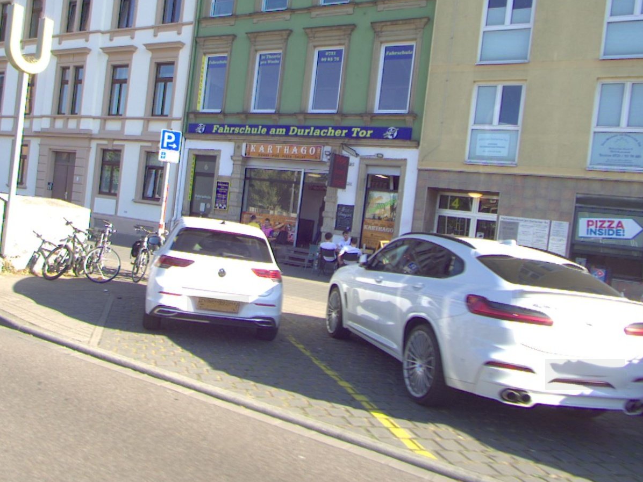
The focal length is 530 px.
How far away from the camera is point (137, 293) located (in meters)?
9.42

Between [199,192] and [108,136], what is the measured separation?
5.12 m

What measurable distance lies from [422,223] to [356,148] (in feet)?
10.5

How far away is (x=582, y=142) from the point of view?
14.1 metres

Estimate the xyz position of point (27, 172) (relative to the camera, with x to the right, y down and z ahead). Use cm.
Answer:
(-1399, -313, 2407)

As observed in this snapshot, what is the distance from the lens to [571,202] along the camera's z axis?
1424 cm

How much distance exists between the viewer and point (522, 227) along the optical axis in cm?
1471

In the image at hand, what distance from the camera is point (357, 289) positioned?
23.2ft

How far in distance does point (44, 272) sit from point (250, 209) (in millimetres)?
12194

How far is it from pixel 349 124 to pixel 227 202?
206 inches

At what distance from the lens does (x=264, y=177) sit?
21689 mm

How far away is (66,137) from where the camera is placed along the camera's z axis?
885 inches

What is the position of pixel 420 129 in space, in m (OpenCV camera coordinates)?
(2.91, -3.19, 16.00)

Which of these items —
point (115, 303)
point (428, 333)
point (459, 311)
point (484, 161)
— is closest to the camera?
point (459, 311)

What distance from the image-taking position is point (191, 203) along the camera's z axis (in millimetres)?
20040

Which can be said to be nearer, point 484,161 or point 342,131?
point 484,161

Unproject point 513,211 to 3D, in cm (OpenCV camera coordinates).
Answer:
(513, -77, 1482)

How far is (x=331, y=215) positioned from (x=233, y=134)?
4.82 metres

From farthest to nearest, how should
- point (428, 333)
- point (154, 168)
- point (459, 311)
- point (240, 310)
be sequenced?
point (154, 168), point (240, 310), point (428, 333), point (459, 311)

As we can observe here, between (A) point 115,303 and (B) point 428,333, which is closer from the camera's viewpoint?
(B) point 428,333

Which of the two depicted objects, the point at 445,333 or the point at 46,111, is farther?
the point at 46,111

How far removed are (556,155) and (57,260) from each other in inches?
481

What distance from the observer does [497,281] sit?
4716 mm
